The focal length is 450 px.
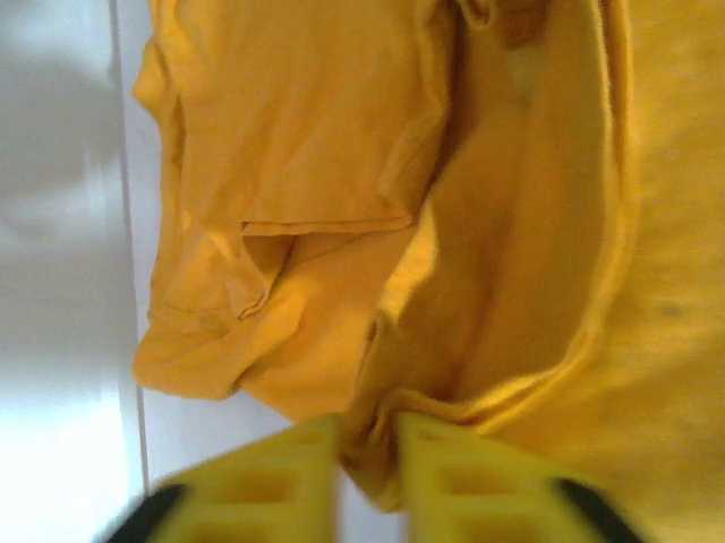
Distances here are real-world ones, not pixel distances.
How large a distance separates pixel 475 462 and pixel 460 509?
0.046 feet

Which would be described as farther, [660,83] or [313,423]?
[660,83]

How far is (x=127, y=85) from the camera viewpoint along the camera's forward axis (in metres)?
0.338

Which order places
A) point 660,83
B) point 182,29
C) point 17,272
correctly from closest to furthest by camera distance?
point 660,83, point 182,29, point 17,272

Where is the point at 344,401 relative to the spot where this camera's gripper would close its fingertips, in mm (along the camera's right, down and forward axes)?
(-9, 21, 99)

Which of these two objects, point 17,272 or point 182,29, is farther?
point 17,272

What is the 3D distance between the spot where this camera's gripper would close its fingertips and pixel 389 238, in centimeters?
8.7

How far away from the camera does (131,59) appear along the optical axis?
328 mm

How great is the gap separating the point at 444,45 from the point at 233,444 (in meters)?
0.242

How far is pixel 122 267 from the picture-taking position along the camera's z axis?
37.3 cm

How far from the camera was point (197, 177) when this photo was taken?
24.9 cm

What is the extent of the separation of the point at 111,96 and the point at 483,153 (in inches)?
14.12

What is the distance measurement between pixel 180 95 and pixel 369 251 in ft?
0.541

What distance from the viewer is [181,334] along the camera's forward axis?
261 millimetres

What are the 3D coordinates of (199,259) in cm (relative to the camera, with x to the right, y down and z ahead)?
(-9.2, -0.6, 25.1)

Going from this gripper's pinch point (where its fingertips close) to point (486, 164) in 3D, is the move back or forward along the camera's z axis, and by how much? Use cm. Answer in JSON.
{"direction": "forward", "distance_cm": 3.0}

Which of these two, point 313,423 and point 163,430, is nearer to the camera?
point 313,423

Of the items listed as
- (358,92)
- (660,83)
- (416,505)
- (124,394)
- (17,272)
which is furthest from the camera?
(124,394)

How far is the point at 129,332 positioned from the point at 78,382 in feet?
0.174

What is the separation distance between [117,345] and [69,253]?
8.3 cm

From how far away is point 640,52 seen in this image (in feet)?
0.356

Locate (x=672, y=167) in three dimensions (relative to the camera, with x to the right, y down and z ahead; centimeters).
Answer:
(7.6, -2.5, 10.8)

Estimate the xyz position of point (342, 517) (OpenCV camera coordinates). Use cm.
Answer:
(-0.9, 11.4, 20.5)

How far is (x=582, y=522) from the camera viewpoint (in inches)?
2.13

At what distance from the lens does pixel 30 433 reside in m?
0.327

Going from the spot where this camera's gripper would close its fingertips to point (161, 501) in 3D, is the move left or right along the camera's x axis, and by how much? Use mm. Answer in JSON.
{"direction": "left", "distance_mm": 29}

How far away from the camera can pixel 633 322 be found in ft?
0.359
